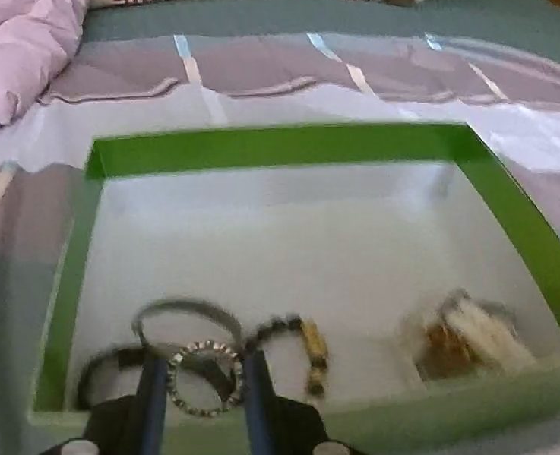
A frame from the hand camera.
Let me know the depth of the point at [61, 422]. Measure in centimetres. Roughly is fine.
15cm
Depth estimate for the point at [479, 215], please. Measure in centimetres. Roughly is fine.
33cm
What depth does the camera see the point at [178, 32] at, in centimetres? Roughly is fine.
69cm
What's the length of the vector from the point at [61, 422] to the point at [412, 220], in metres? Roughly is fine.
0.29m
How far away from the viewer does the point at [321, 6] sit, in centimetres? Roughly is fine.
84cm
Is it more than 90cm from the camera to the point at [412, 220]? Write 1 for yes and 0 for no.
0
